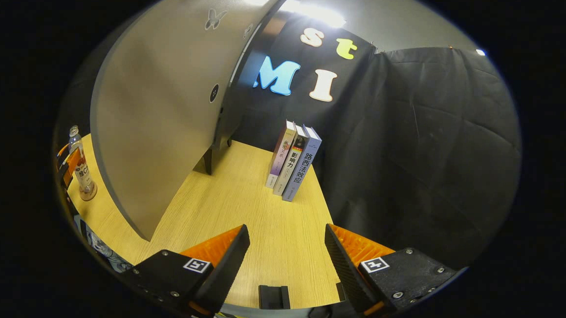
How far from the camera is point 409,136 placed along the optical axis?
583 millimetres

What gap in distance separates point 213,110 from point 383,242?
3.075ft

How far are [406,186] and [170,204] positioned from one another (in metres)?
0.914

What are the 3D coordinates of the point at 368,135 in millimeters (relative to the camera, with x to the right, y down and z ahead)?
(510, -158, 824)

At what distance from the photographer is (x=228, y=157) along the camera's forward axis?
1.999 feet

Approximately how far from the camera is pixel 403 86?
24.84 inches

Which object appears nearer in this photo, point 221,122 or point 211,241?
point 211,241

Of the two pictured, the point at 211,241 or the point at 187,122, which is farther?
the point at 187,122

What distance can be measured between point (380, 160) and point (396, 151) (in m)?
0.106

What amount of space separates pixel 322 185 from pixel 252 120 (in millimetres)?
635

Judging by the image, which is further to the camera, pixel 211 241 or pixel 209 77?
pixel 209 77

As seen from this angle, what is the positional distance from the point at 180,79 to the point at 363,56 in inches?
55.25

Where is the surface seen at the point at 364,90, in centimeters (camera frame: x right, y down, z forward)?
(58.1, -55.8, 91.5)

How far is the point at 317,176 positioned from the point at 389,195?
1.618 feet

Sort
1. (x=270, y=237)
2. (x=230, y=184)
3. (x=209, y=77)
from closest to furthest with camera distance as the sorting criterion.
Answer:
(x=209, y=77) → (x=270, y=237) → (x=230, y=184)

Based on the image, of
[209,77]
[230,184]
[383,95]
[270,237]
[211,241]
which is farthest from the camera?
[383,95]

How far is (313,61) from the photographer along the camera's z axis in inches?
33.94

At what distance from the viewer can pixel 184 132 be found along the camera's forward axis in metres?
0.215

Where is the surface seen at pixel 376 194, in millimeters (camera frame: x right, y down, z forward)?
(488, 210, 696)

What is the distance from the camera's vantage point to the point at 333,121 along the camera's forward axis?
967 mm

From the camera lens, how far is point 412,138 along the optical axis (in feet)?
1.851

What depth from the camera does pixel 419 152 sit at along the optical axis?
517 mm

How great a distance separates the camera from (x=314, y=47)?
0.838 metres
